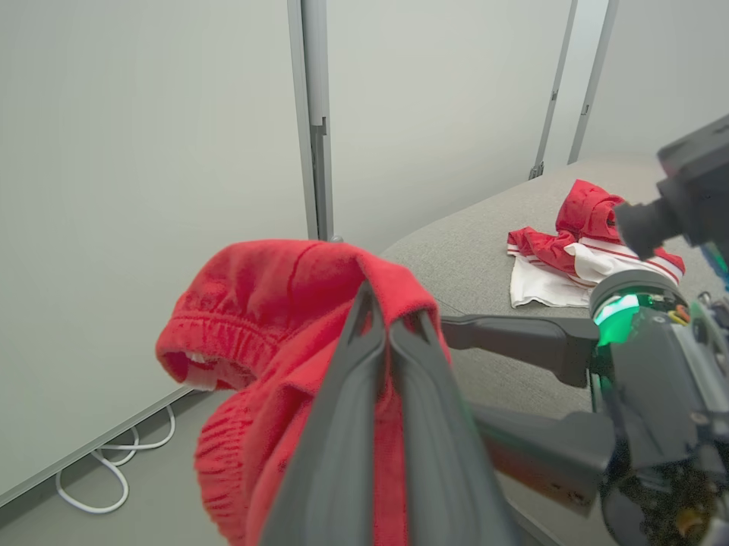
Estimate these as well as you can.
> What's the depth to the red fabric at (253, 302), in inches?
It's 5.3 in away.
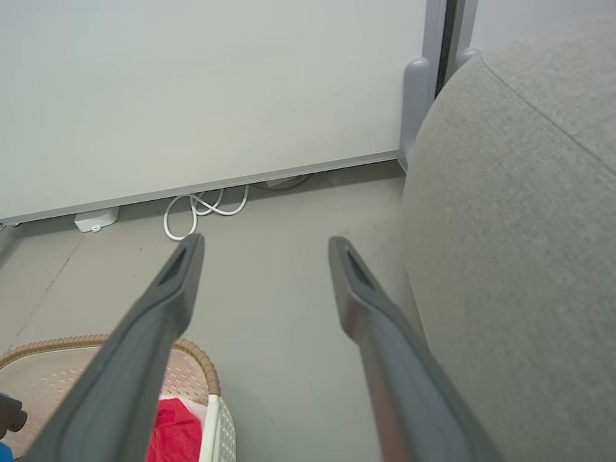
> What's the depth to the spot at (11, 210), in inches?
It's 24.6 in away.
